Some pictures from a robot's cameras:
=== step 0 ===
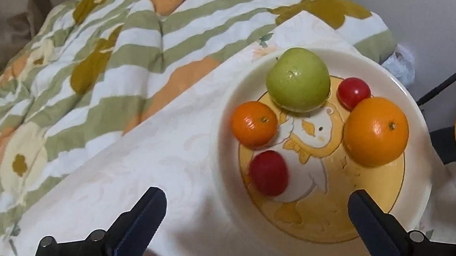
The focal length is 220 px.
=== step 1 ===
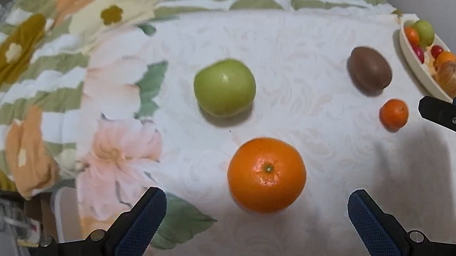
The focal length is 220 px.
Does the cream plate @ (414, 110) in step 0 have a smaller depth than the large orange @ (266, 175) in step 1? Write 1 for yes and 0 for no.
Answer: 0
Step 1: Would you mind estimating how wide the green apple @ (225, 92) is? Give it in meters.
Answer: 0.050
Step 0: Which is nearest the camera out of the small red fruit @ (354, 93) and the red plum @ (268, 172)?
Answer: red plum
